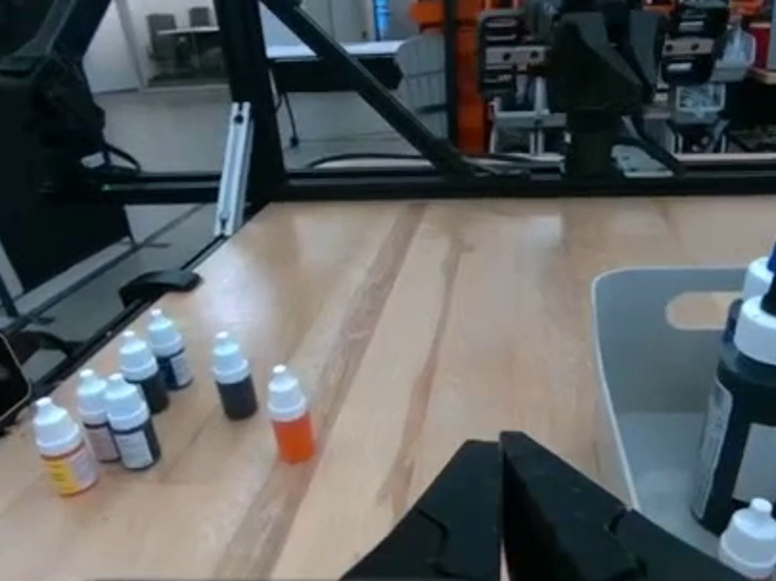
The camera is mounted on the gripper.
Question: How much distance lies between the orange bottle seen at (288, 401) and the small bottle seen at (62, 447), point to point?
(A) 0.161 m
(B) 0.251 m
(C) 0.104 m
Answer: (C)

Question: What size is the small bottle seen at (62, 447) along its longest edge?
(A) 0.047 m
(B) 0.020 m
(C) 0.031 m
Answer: (A)

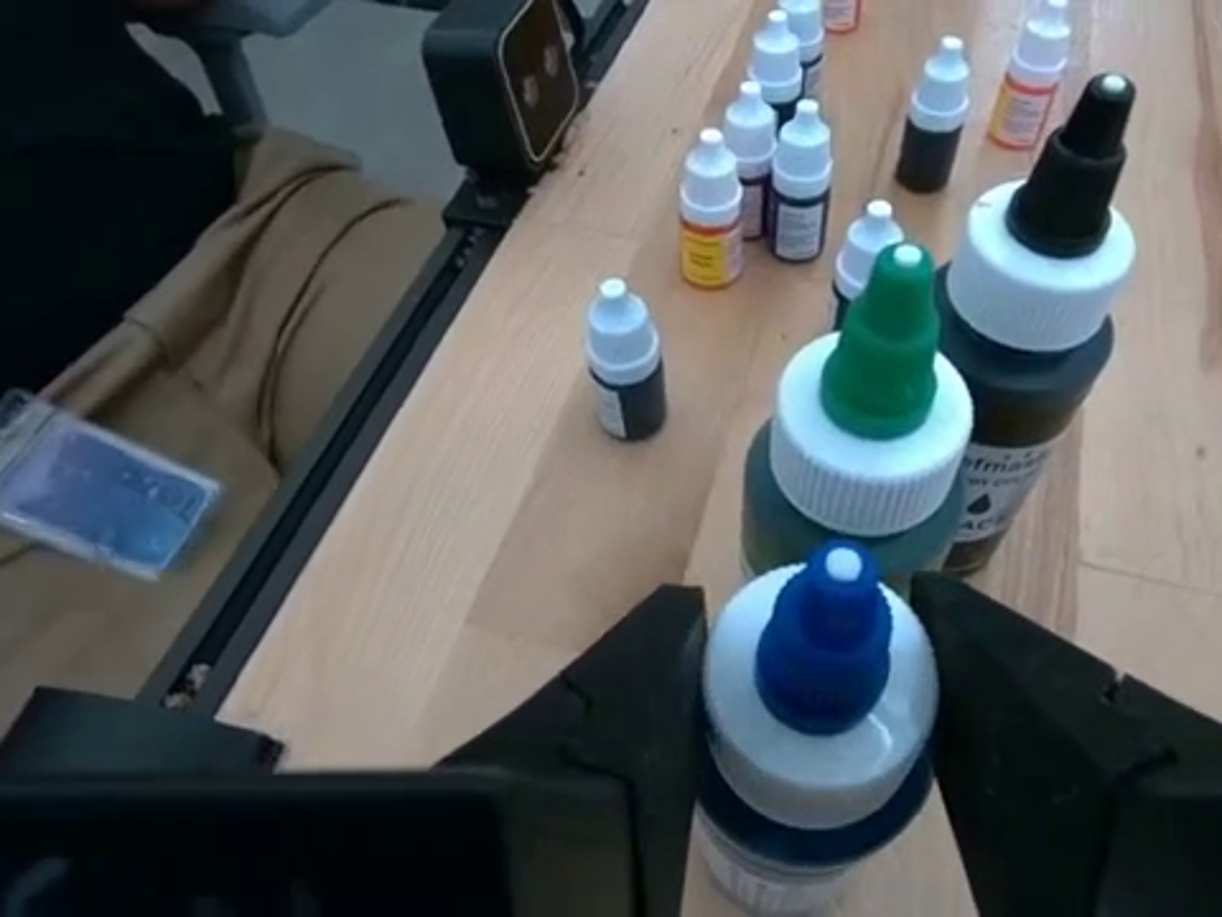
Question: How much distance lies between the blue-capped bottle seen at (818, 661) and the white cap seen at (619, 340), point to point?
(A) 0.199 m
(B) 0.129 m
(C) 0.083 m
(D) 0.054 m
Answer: (B)

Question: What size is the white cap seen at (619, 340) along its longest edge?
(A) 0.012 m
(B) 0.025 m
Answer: (B)

